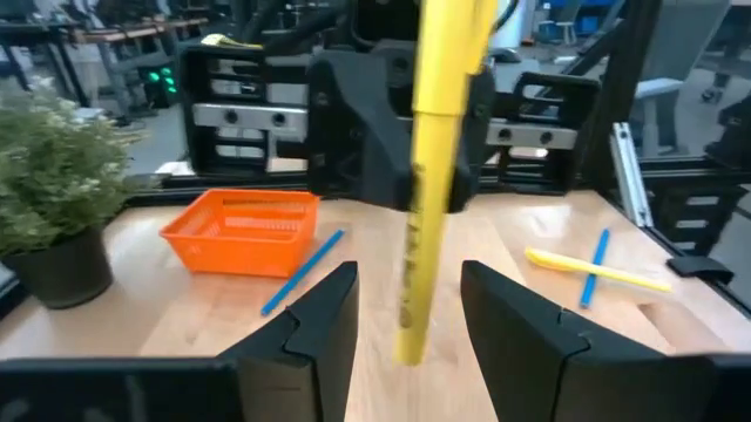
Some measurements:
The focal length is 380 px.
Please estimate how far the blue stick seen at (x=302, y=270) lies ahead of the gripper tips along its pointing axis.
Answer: 11.4 in
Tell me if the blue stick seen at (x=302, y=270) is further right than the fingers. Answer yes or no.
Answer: no
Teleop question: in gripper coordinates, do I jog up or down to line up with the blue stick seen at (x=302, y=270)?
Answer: down
